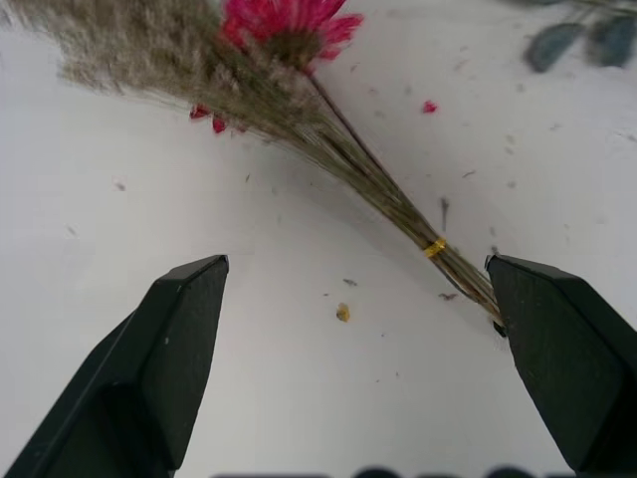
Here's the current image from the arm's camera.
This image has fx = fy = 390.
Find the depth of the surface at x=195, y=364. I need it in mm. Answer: 77 mm
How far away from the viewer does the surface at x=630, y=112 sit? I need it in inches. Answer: 7.2 in
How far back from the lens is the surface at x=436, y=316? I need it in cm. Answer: 19.1 cm
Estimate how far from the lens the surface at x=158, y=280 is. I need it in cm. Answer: 8.2 cm
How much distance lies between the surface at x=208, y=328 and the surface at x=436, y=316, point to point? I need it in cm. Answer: 13.5 cm
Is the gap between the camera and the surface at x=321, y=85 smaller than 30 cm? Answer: yes
